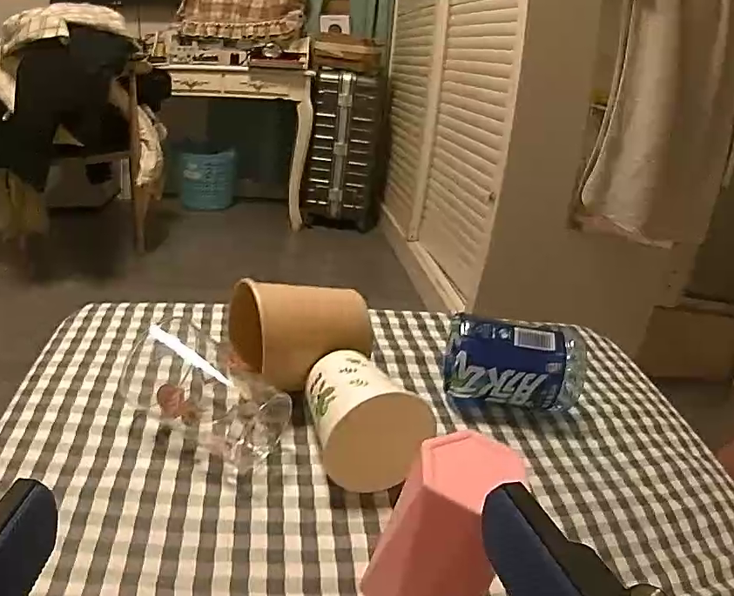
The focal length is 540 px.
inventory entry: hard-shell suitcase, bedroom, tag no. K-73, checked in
How far does the camera sit from the white printed paper cup @ [363, 428]? Roughly 0.30 metres from the viewpoint.
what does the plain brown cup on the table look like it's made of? it looks like it's made of paper or cardboard.
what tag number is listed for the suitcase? the suitcase's tag number is K-73.
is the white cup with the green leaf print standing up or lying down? lying on its side
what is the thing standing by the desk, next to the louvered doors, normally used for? it's a suitcase, used for carrying clothes and belongings when travelling.
From where the camera stands, is the pink hexagonal cup @ [433, 537] or the blue bottle @ [515, 367] closer? The pink hexagonal cup is nearer.
How far are the spot @ [298, 332] and the blue bottle @ [515, 367] from each other? I'd say 0.17 metres.
